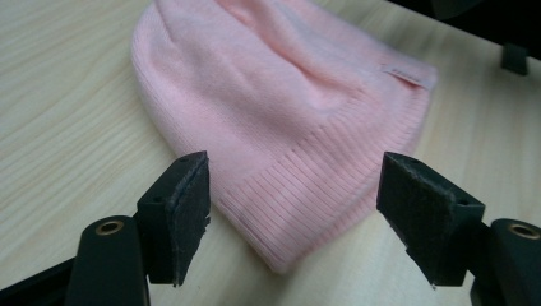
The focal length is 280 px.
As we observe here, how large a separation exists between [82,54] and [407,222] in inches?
9.35

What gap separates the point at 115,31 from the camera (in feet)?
0.731

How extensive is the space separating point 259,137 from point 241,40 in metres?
0.064

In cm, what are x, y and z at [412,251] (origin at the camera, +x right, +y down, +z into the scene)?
(4.3, 3.0, 8.3)

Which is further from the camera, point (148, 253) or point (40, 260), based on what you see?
point (40, 260)

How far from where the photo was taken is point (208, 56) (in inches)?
6.34

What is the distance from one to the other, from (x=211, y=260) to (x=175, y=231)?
0.074 metres

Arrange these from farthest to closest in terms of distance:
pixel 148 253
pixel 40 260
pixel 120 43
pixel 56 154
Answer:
1. pixel 120 43
2. pixel 56 154
3. pixel 40 260
4. pixel 148 253

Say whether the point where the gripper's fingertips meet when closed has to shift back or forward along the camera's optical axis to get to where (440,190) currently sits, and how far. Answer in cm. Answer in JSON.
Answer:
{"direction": "back", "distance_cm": 4.0}

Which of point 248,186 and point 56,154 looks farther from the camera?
point 56,154

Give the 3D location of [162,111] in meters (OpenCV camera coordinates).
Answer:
(-0.061, -0.023, 0.157)

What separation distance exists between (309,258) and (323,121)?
0.234 feet

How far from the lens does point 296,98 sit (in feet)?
0.501

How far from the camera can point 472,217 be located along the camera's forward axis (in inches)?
2.63

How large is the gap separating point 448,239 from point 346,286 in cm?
7.9

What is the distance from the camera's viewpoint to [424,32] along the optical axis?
0.275m

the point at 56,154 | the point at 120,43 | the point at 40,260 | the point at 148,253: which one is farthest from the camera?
the point at 120,43

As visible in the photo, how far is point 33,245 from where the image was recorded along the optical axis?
0.130 m

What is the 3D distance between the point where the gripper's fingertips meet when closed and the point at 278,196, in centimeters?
3.0

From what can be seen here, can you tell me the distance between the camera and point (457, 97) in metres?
0.224

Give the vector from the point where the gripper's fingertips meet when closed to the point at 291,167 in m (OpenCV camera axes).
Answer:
(0.001, 0.002, 0.038)

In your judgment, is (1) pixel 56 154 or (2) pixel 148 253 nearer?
(2) pixel 148 253

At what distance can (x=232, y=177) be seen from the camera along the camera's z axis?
0.450ft

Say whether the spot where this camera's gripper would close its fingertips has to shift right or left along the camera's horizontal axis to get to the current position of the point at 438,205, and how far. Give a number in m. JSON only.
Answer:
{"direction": "right", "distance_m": 0.034}

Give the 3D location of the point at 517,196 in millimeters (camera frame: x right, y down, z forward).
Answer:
(160, 29, 176)

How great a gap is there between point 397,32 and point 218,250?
26.0cm

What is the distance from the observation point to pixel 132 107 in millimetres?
182
